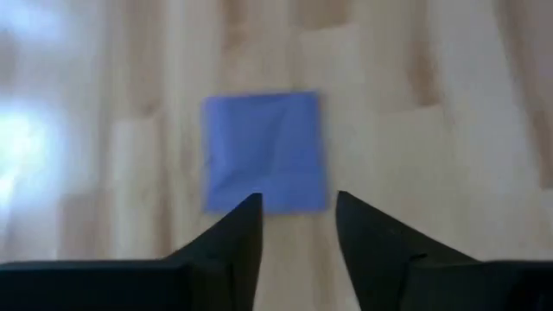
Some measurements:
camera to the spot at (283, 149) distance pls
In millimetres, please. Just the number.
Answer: 179
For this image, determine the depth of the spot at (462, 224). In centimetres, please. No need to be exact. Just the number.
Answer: 16
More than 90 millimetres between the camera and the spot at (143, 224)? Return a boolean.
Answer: True
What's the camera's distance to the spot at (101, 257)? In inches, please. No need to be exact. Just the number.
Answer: 8
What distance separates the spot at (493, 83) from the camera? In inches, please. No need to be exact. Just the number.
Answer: 7
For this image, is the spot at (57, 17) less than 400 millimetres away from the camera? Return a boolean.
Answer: True
